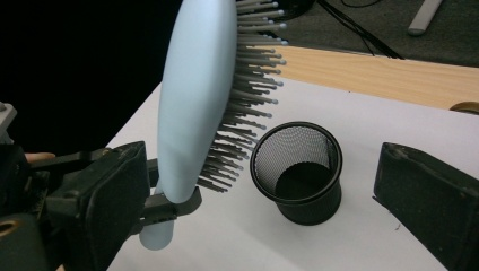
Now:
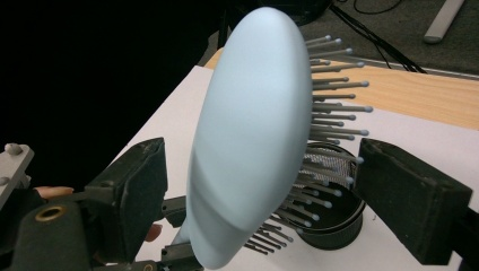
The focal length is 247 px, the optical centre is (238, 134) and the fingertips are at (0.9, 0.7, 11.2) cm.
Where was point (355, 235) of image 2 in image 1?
[332, 211]
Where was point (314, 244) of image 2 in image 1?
[291, 218]
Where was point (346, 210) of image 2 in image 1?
[318, 183]
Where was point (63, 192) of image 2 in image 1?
[45, 157]
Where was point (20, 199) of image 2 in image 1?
[3, 155]
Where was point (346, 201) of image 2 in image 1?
[319, 175]
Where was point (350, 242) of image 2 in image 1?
[329, 217]
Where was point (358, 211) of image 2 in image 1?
[330, 183]
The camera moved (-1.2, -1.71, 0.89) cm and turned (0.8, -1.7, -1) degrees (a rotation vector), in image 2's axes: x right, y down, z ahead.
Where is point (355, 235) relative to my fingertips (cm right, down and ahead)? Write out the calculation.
In image 1: (332, 211)
Lens distortion: small
With the camera's turn undone = (332, 211) rotated by (-0.8, 1.7, 1) degrees = (340, 217)
Disparity in y = 217 − 235 = -18 px
Pixels from centre = 217 − 134 = 83 px
Depth = (focal length × move down − pixels from centre × move ahead) ÷ disparity = (247 × (-1.71) − 83 × 0.89) ÷ (-18) = (-422.37 − 73.87) ÷ (-18) = -496.24 ÷ (-18) = 27.6 cm
Right of the camera ≈ 13.2 cm
Down from the camera ≈ 11.4 cm
Offset = (right, down, depth) − fingertips = (13.2, 11.4, 27.6) − (0.9, 0.7, 11.2) = (12.3, 10.7, 16.4) cm
Would closing now pinch that exact spot? no
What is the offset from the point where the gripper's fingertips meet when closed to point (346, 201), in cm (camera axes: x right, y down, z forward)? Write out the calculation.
In image 1: (319, 175)
Lens distortion: small
With the camera's turn undone = (319, 175) rotated by (-0.8, 1.7, 1) degrees = (327, 180)
Disparity in y = 180 − 201 = -21 px
Pixels from centre = 180 − 134 = 46 px
Depth = (focal length × move down − pixels from centre × move ahead) ÷ disparity = (247 × (-1.71) − 46 × 0.89) ÷ (-21) = (-422.37 − 40.94) ÷ (-21) = -463.31 ÷ (-21) = 22.1 cm
Right of the camera = (x − centre x) × depth ÷ focal length = (346 − 238) × 22.1 ÷ 247 = 9.7 cm
Down from the camera = (y − centre y) × depth ÷ focal length = (201 − 134) × 22.1 ÷ 247 = 6.0 cm
Offset = (right, down, depth) − fingertips = (9.7, 6.0, 22.1) − (0.9, 0.7, 11.2) = (8.8, 5.3, 10.9) cm
Would closing now pinch that exact spot? no
